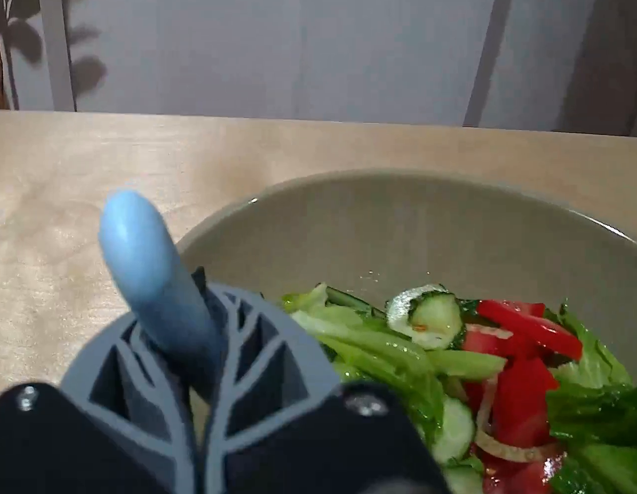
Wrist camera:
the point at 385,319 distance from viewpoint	21 cm
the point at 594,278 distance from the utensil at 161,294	20 cm
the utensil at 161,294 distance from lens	9 cm
